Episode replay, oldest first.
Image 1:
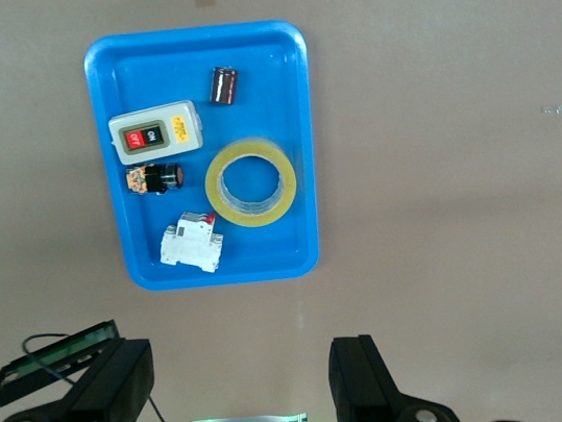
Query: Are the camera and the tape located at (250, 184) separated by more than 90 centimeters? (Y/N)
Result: N
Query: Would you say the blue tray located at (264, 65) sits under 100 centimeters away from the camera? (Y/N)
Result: Y
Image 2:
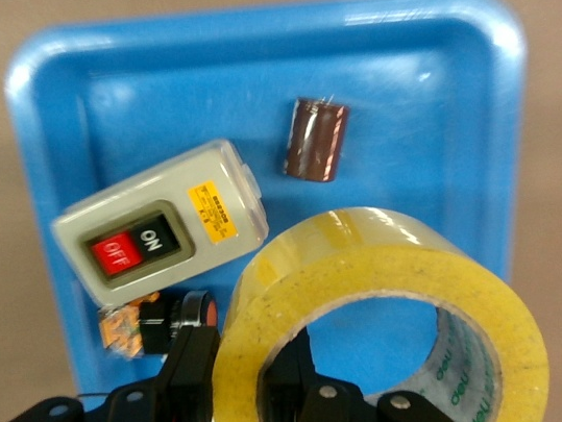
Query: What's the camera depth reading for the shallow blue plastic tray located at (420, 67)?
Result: It's about 22.7 centimeters away.
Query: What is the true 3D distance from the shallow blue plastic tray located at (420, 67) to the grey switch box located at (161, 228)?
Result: Looks like 16.7 centimeters.
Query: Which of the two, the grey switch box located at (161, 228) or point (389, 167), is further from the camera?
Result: Point (389, 167) lies farther out.
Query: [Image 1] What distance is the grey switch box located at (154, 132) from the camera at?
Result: Estimated at 46.9 centimeters.
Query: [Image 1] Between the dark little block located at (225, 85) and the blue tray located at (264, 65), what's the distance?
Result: approx 5.9 centimeters
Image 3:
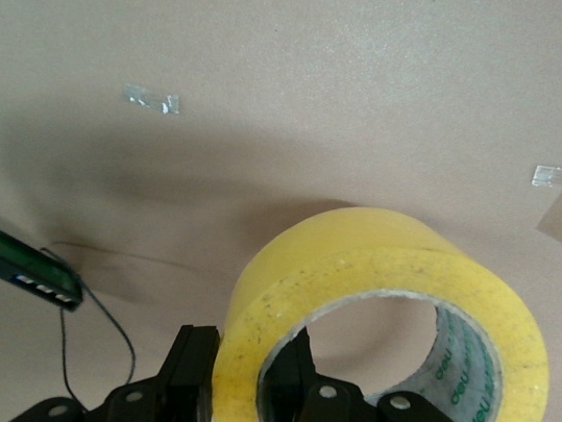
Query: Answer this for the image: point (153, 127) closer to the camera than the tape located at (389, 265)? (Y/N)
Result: N
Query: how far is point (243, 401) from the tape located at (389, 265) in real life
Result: Best guess: 5.9 centimeters.
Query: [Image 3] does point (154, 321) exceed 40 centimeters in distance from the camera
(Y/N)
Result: N
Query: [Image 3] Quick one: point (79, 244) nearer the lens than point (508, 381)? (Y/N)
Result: N
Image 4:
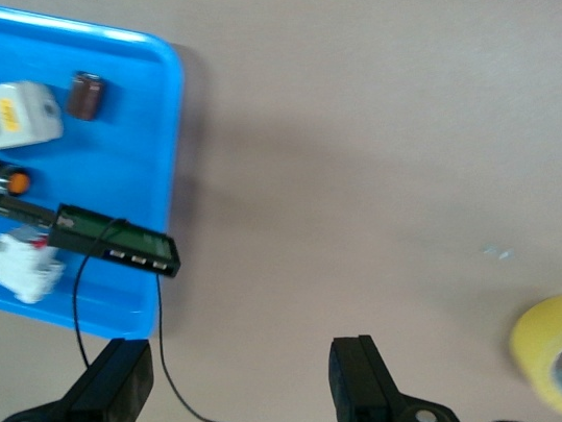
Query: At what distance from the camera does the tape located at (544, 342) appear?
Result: About 38.5 centimeters.
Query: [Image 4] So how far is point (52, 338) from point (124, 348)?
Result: roughly 44.5 centimeters
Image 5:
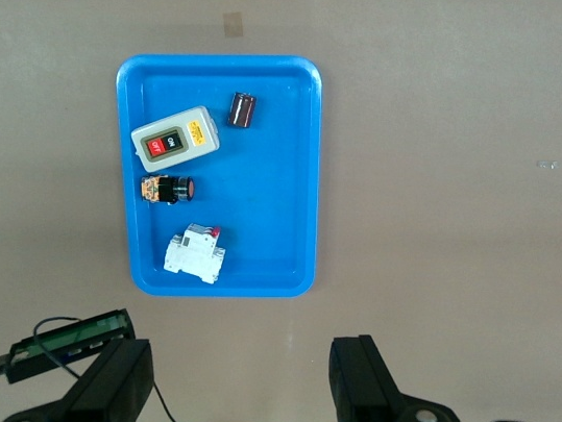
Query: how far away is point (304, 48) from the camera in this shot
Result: I'd say 53.0 centimeters.
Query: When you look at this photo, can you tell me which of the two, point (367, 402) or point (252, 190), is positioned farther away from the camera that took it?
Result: point (252, 190)
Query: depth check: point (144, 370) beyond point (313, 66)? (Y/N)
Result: N
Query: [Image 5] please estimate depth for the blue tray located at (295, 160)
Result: About 56.9 centimeters from the camera.
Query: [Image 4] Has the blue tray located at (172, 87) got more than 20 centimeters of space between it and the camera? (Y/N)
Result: Y
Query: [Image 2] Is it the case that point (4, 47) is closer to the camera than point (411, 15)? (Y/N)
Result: N
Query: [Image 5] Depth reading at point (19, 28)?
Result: Looks like 51.1 centimeters.
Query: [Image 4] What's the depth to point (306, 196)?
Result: Its depth is about 41.4 centimeters.
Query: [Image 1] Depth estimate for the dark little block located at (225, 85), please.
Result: That's 48.6 centimeters.
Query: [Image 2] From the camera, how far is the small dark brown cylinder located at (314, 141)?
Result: About 21.5 centimeters.
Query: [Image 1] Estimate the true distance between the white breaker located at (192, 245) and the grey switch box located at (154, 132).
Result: I get 15.5 centimeters.
